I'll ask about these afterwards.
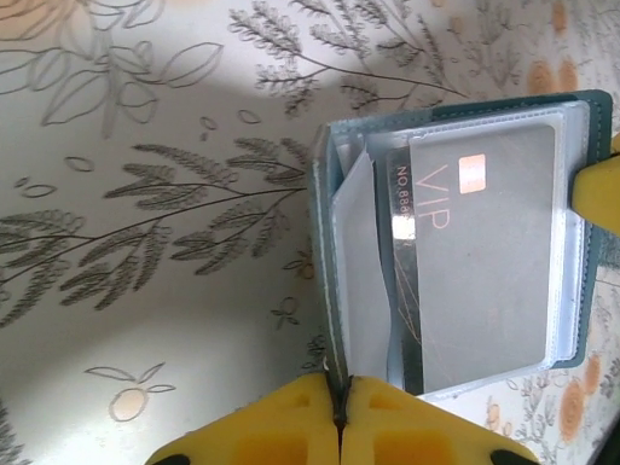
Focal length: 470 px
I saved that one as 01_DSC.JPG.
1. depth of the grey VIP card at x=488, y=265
15 centimetres.
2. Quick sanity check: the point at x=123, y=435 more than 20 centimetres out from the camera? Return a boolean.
False
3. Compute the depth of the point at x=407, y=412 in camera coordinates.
7 centimetres.
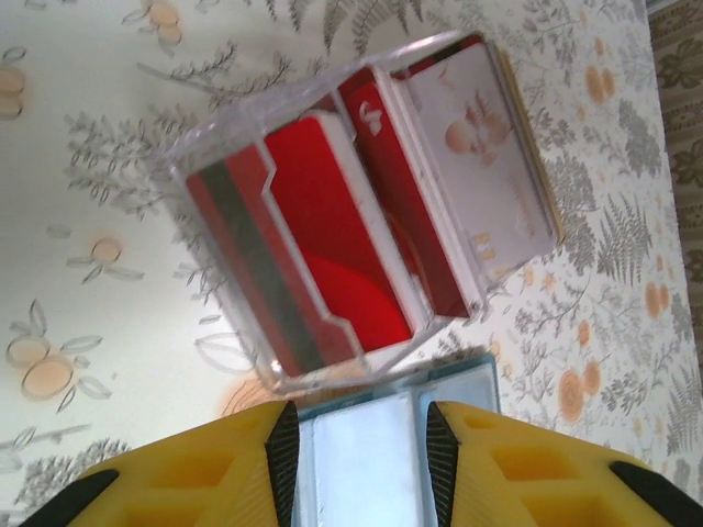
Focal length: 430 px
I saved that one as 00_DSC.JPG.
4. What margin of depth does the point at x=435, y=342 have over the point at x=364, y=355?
8 centimetres.
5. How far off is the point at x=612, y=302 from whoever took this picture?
40 centimetres.
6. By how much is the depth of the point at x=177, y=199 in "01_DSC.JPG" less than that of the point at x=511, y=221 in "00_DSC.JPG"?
5 centimetres.
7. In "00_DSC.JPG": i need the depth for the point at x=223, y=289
17 centimetres.
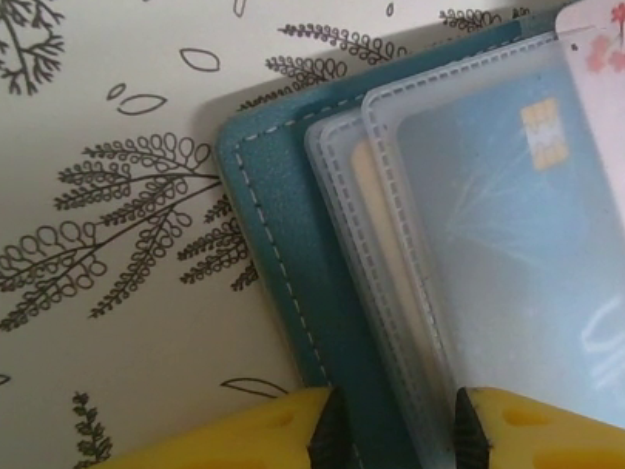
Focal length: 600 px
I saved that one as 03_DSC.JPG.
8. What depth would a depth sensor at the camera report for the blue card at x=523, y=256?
9 centimetres.
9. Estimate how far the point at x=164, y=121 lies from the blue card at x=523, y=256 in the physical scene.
6 centimetres.
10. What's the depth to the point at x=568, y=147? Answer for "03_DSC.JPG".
10 centimetres.
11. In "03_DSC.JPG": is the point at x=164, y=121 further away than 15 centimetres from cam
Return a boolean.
False
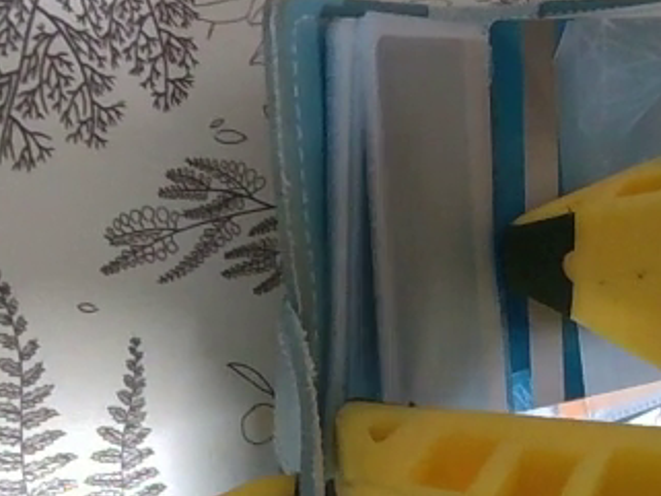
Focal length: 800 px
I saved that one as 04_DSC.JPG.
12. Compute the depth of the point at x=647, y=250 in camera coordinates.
15 centimetres.
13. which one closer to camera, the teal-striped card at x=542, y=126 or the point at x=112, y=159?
The point at x=112, y=159.
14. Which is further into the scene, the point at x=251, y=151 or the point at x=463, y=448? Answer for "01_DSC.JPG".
The point at x=251, y=151.
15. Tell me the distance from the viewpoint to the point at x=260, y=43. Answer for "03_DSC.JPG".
9 centimetres.
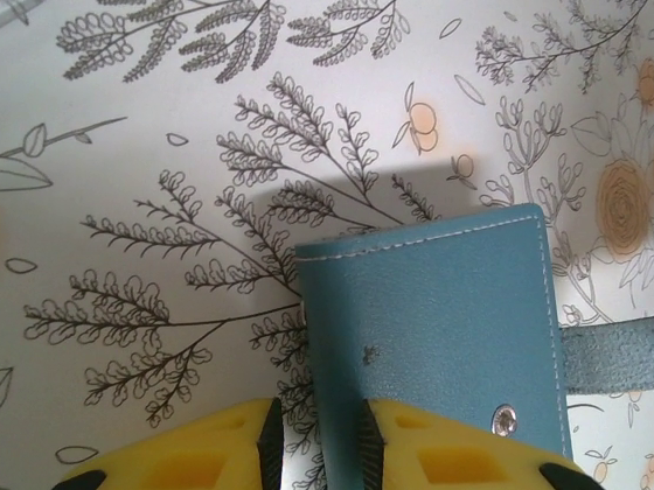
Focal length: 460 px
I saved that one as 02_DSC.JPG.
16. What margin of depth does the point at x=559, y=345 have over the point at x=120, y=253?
4 centimetres.
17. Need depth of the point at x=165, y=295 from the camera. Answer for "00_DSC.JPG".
15 centimetres.
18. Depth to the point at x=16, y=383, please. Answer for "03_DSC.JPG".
8 centimetres.
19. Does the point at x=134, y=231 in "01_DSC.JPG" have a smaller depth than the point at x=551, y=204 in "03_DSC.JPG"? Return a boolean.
False
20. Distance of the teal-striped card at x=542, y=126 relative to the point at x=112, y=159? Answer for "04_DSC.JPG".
8 centimetres.
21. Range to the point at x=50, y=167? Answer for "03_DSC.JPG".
8 centimetres.
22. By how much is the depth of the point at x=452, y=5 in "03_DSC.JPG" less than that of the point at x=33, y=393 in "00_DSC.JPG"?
3 centimetres.
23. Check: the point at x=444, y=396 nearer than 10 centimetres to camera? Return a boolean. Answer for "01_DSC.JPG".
False
